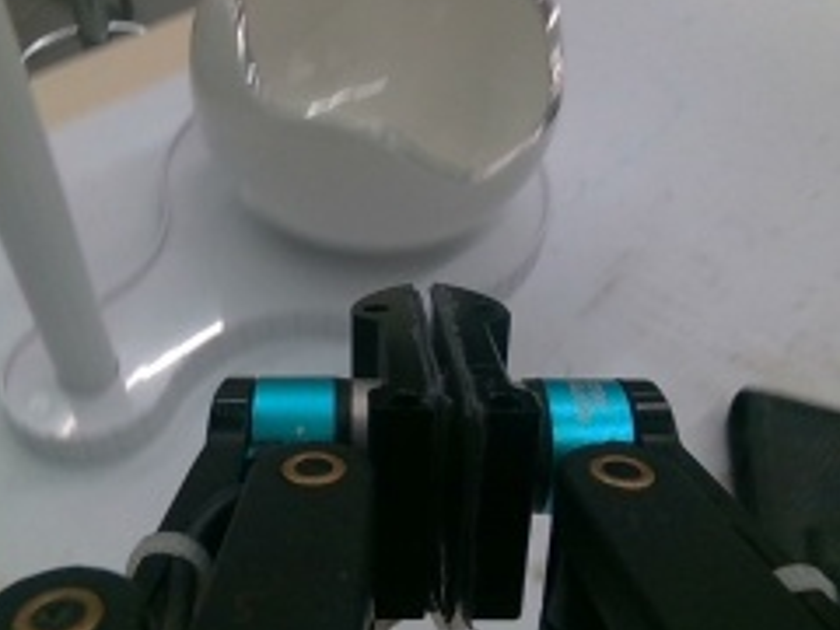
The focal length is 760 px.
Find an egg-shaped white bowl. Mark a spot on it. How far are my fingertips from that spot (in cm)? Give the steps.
Where the fingertips would meet: pixel (422, 393), depth ≈ 11.4 cm
Egg-shaped white bowl: pixel (379, 54), depth ≈ 30.8 cm
Ahead = object depth − fingertip depth = 30.8 − 11.4 = 19.4 cm
Right of the fingertips ≈ -0.1 cm
Down from the fingertips ≈ -12.5 cm
Straight-line distance = √(ahead² + right² + down²) = √(19.4² + (-0.1)² + (-12.5)²) = 23.1 cm
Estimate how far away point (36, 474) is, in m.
0.246
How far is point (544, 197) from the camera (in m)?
0.333
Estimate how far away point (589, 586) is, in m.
0.069
